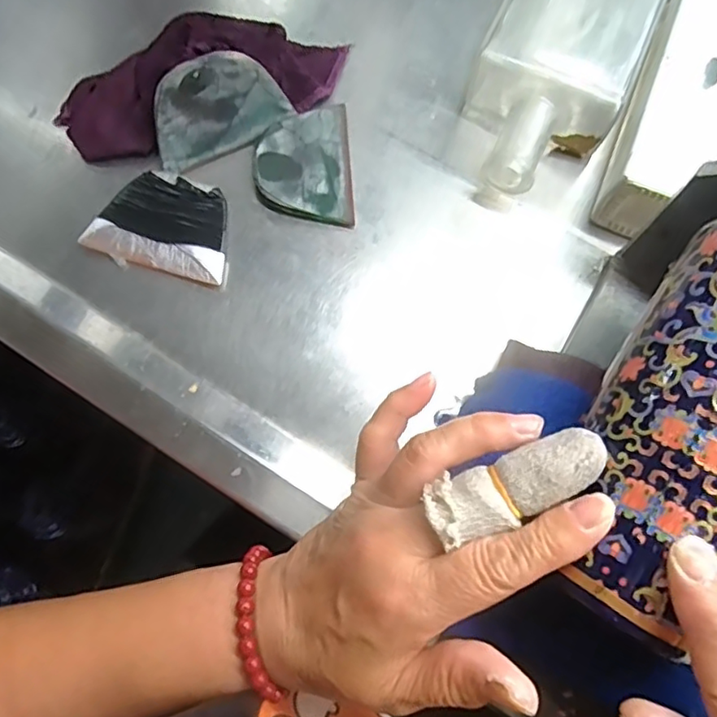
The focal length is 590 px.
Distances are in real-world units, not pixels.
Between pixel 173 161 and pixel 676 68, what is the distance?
30.1 centimetres

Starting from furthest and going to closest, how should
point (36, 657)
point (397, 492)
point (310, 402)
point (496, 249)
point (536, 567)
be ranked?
point (496, 249), point (310, 402), point (36, 657), point (397, 492), point (536, 567)

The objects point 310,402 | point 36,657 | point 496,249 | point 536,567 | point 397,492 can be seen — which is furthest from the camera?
point 496,249

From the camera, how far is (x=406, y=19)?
409mm

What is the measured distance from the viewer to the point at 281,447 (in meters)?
0.32

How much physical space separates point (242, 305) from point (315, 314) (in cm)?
4.4

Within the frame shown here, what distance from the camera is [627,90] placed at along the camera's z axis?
0.34 metres

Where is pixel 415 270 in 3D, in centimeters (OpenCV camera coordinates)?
(3.4, -5.3, 35.2)

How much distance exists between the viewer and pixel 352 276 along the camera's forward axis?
34.9 centimetres

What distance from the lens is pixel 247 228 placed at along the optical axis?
35.5cm

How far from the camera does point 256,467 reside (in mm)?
313

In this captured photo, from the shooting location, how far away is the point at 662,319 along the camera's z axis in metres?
0.23

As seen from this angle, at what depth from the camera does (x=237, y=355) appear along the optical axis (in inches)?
13.20

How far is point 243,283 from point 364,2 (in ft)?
0.73

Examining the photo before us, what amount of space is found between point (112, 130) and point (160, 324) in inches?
5.11

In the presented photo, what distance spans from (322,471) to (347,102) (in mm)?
237

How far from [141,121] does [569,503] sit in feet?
1.07

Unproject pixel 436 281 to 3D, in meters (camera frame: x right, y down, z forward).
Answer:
(0.047, -0.046, 0.352)

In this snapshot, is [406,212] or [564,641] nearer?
[564,641]

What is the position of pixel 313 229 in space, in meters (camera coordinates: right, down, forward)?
(-0.027, -0.078, 0.356)

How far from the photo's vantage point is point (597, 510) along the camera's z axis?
0.21 metres

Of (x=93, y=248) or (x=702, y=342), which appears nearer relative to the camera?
(x=702, y=342)

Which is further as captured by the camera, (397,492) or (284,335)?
(284,335)
